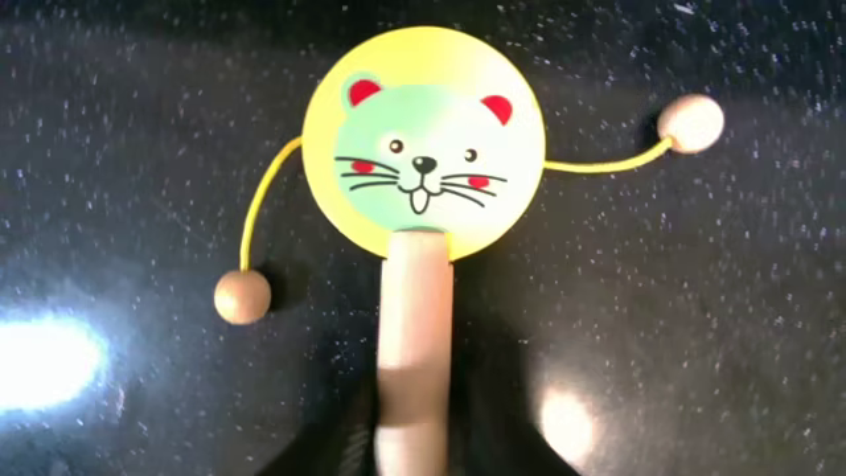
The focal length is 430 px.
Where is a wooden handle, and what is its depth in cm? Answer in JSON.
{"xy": [415, 316], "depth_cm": 8.5}
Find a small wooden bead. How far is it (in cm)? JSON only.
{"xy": [692, 120], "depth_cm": 8.9}
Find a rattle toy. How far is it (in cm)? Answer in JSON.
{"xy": [421, 143], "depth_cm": 8.6}
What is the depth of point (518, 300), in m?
0.099
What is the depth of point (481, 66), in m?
0.085
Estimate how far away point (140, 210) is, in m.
0.100
